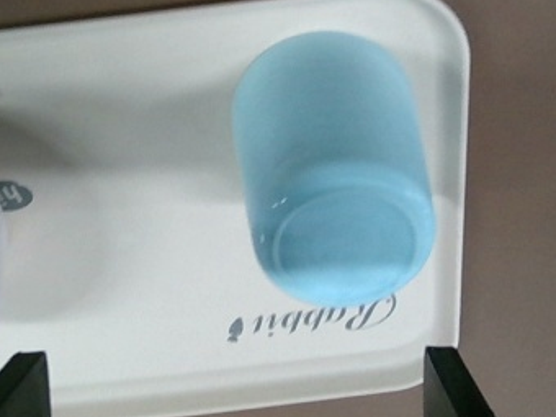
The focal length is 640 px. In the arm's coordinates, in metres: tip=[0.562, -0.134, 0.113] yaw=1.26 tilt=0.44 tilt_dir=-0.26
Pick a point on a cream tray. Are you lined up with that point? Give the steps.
Cream tray: pixel (143, 72)
Spot straight below the gripper: (245, 142)
Gap right in the picture ≈ -0.040 m
Gap up in the picture ≈ 0.027 m
Picture right, in the arm's axes = (cos(yaw), sin(yaw)) = (cos(1.26), sin(1.26)) = (0.306, 0.952)
Picture up, in the arm's axes = (-sin(yaw), cos(yaw)) = (-0.952, 0.306)
Move = gap right * picture right + gap up * picture up = -0.040 * (0.306, 0.952) + 0.027 * (-0.952, 0.306) = (-0.038, -0.030) m
New position = tip + move = (0.562, -0.134) + (-0.038, -0.030) = (0.524, -0.164) m
Distance to move = sqrt((-0.038)^2 + (-0.030)^2) = 0.048 m
Lined up (within 0.02 m)? 0.048 >= 0.02, so no
